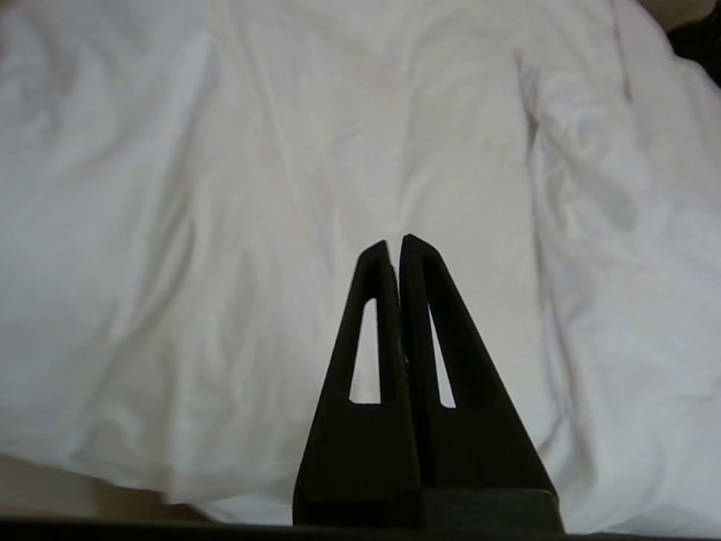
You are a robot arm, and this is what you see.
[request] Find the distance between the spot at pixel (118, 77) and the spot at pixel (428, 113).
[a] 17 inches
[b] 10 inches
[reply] a
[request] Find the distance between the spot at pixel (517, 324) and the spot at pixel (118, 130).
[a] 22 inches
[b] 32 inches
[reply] a
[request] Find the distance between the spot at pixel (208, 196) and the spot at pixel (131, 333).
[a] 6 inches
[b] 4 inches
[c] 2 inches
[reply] a
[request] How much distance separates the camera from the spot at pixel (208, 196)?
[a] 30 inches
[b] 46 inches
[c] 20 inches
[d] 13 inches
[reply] c
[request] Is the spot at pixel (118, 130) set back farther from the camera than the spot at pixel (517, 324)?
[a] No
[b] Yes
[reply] a
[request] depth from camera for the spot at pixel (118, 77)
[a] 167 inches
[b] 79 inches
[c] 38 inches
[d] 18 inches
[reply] d
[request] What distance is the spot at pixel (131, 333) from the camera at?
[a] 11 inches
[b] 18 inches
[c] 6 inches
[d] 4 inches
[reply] b
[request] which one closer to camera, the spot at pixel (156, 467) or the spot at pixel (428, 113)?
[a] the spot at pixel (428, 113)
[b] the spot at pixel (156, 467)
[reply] b
